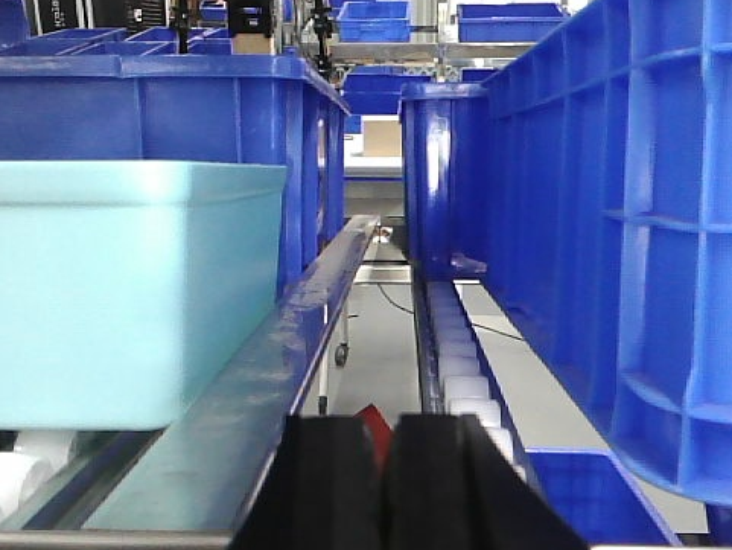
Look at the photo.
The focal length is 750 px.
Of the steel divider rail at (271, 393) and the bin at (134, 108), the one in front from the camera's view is the steel divider rail.
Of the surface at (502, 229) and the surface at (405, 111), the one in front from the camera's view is the surface at (502, 229).
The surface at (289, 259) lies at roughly 0.587 metres from the camera.
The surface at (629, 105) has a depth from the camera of 0.258 metres.
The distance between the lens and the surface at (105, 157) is 0.524 metres.
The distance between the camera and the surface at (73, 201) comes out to 0.273 metres.
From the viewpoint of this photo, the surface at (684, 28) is 0.225 metres away.
